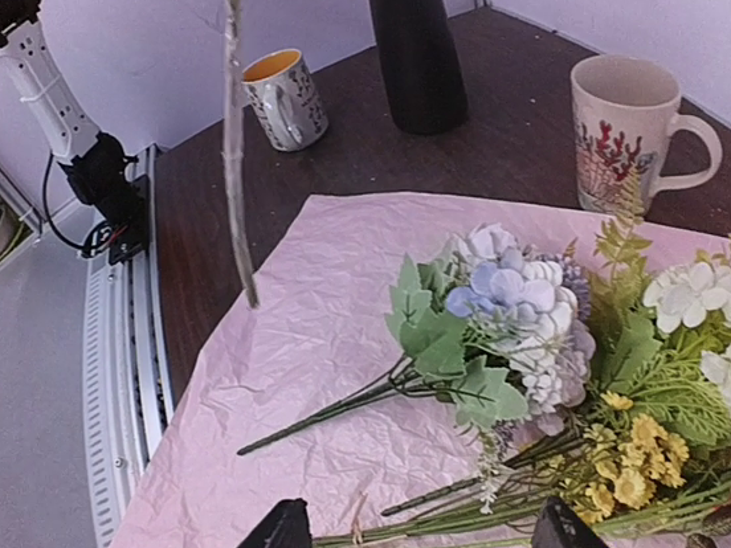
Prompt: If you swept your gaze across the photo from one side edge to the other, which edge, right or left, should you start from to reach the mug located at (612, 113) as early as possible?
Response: right

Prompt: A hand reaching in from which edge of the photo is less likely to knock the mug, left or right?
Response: left

